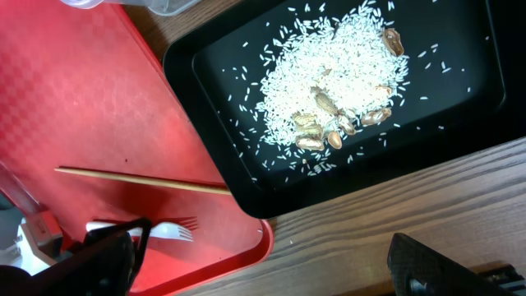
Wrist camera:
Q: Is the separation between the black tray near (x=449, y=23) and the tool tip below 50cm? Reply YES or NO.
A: YES
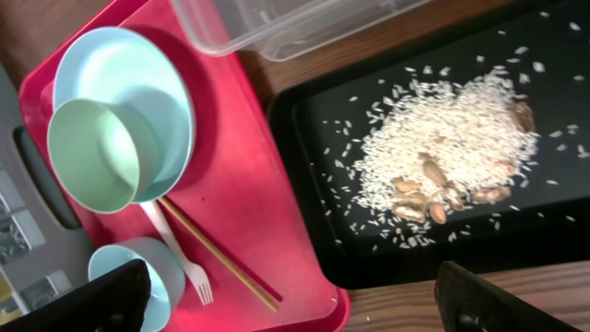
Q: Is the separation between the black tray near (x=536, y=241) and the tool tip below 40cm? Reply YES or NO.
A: YES
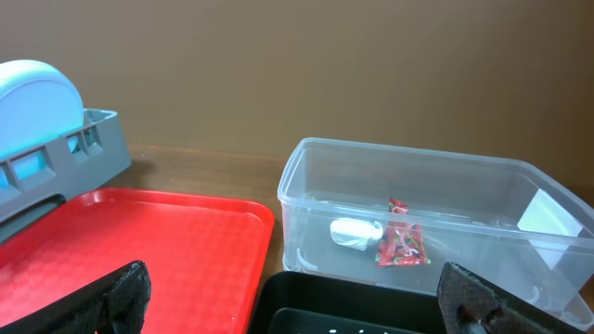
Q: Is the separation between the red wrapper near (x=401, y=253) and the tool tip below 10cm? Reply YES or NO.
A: NO
